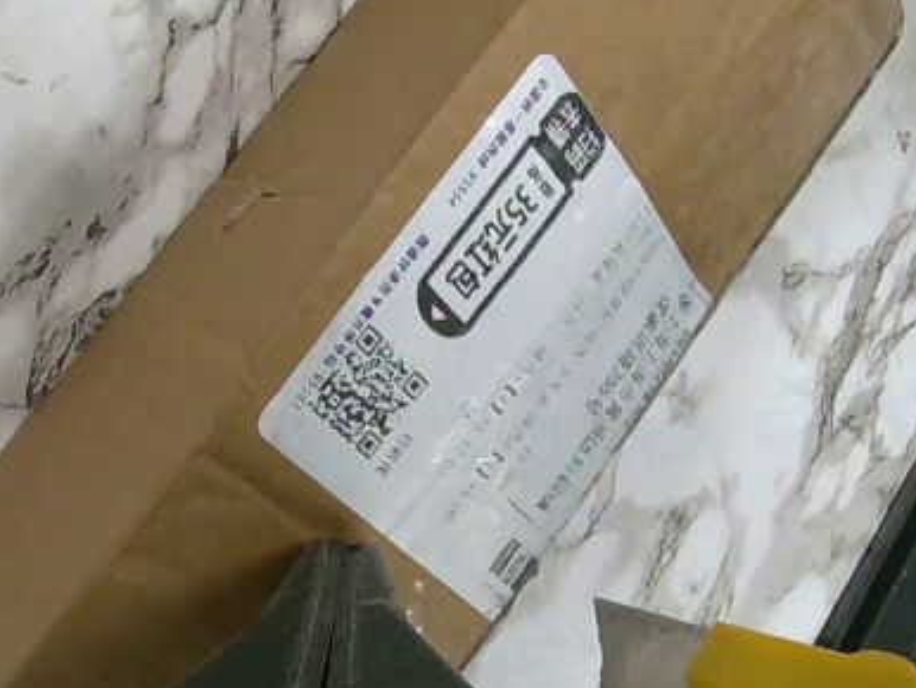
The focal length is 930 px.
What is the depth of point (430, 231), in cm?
14.2
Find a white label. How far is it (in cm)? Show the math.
Location: (466, 397)
Edges: (373, 522), (637, 180)
Size in pixels = sqrt((637 - 373)^2 + (522 - 180)^2) = 432 px
Physical size: about 7.4 cm
Distance from the camera = focal length * physical size / size in pixels = 930 * 7.4 / 432 = 15.9 cm
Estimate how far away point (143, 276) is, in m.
0.19
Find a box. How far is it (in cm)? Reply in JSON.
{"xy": [677, 20], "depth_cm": 15.6}
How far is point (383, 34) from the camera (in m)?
0.17
